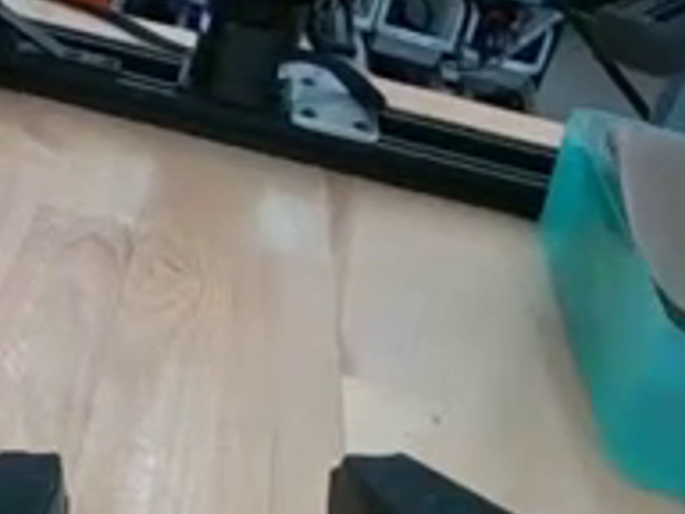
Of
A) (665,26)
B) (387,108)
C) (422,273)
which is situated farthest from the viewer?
(387,108)

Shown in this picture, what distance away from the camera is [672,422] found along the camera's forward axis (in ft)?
1.528

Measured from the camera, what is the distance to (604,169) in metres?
0.553

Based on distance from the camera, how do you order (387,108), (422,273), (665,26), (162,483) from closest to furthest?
(162,483), (665,26), (422,273), (387,108)

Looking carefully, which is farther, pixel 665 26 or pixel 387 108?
pixel 387 108

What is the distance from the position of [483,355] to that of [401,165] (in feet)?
0.558

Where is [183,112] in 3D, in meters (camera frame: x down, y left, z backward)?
(-0.080, 0.089, -0.649)

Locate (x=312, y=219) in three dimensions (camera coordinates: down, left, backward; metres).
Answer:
(-0.019, 0.018, -0.607)

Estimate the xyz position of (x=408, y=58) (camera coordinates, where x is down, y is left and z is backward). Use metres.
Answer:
(-0.373, -0.112, -2.307)

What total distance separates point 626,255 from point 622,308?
0.024m

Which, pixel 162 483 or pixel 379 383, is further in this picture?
pixel 379 383

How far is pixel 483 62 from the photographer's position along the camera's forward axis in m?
2.306

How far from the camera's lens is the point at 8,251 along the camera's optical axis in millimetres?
485

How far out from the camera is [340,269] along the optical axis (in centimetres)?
56.6

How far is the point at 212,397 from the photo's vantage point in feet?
1.437

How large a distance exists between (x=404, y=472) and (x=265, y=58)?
562 millimetres

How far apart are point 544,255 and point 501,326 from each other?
0.344 ft

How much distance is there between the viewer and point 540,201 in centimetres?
68.6

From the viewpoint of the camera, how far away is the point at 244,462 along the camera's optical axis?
410 mm

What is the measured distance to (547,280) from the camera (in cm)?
62.9

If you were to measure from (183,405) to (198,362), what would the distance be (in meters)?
0.031

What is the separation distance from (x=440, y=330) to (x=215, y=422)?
0.496 feet

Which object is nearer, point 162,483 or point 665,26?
point 162,483
